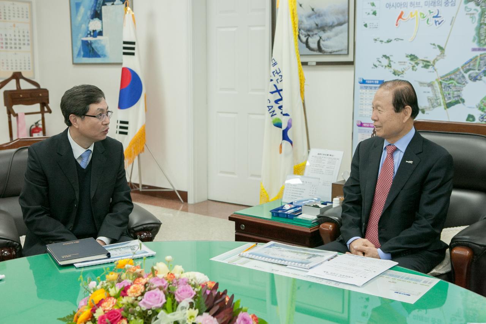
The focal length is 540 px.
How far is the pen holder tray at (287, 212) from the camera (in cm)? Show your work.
Edges: (270, 210), (301, 213)
Actual span ≈ 17.6 cm
Apparent span = √((301 - 270)² + (213 - 210)²) = 31 px
Depth = focal length · actual span / apparent span = 540 · 17.6 / 31 = 306.6 cm
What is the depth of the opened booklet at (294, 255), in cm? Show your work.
Edges: (240, 255), (337, 253)
Actual span ≈ 36.9 cm
Apparent span = √((337 - 240)² + (255 - 253)²) = 97 px
Depth = focal length · actual span / apparent span = 540 · 36.9 / 97 = 205.4 cm
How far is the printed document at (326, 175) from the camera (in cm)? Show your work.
Edges: (334, 150), (321, 200)
Actual span ≈ 32.3 cm
Apparent span = √((334 - 321)² + (200 - 150)²) = 52 px
Depth = focal length · actual span / apparent span = 540 · 32.3 / 52 = 335.4 cm
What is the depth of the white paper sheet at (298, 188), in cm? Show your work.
Edges: (284, 188), (318, 188)
Actual span ≈ 21.2 cm
Apparent span = 318 - 284 = 34 px
Depth = focal length · actual span / apparent span = 540 · 21.2 / 34 = 336.7 cm
